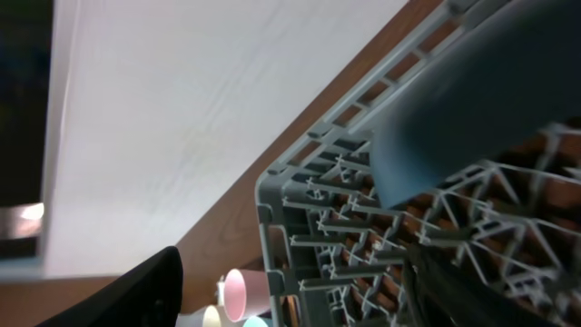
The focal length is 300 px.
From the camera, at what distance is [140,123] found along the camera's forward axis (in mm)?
505

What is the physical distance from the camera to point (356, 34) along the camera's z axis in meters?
0.423

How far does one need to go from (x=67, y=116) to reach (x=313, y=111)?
40.5 centimetres

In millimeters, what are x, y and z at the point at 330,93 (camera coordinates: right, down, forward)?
(72, -116, 496)

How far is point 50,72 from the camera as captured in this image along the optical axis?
41.9 cm

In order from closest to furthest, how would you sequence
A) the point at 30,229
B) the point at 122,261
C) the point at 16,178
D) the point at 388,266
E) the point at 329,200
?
the point at 388,266, the point at 329,200, the point at 16,178, the point at 30,229, the point at 122,261

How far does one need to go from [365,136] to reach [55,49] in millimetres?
420

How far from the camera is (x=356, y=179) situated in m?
0.401

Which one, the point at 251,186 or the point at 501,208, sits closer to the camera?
the point at 501,208

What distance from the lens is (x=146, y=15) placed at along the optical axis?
359 mm

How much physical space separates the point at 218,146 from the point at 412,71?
409mm

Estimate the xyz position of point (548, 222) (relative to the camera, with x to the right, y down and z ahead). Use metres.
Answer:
(0.199, 0.046, 0.223)

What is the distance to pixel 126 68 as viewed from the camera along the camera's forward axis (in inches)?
16.28

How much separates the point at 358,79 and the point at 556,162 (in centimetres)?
27.6

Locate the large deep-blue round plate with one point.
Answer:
(472,100)

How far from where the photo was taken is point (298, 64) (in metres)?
0.453

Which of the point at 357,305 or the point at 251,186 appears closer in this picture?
the point at 357,305

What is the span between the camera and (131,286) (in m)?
0.069
